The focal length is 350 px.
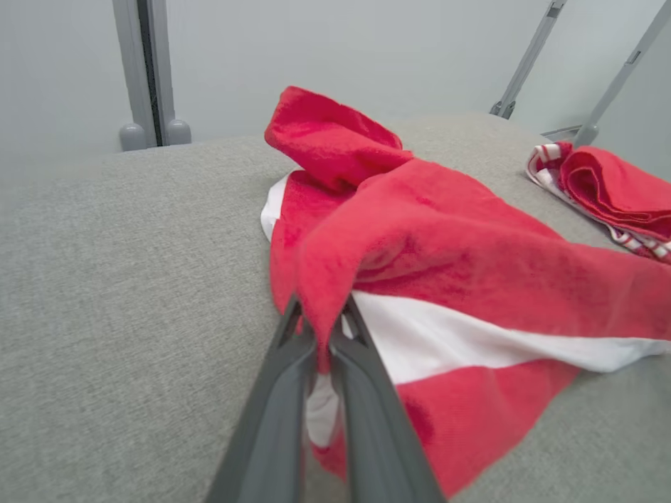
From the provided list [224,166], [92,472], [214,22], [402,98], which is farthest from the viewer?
[402,98]

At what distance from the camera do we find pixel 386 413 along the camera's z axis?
0.061m

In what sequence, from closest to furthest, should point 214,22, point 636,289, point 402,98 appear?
1. point 636,289
2. point 214,22
3. point 402,98

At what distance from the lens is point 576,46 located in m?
1.124

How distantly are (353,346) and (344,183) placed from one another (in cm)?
19.2

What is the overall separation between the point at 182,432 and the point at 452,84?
1.012 m

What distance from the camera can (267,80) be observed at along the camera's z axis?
64.1 centimetres

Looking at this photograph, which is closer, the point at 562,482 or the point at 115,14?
the point at 562,482

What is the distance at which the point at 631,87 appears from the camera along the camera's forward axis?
97.3cm

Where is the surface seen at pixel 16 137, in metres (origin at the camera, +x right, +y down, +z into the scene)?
(-0.447, -0.160, 0.474)

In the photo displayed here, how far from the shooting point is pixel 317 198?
252 mm

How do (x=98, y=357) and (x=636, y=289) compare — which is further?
(x=636, y=289)

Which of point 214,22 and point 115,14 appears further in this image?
point 214,22

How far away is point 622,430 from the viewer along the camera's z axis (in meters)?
0.180

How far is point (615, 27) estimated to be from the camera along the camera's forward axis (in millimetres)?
1187

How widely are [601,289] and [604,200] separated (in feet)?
0.628

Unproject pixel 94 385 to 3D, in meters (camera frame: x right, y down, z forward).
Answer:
(-0.100, 0.055, 0.138)

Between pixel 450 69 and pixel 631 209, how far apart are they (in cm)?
70.4

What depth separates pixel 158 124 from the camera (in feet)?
1.958

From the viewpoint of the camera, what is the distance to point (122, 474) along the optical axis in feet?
0.388

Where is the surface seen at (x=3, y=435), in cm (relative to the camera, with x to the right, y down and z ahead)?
(-12.3, 6.8, 11.9)

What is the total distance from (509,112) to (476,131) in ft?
2.751

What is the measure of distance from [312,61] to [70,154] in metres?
0.439
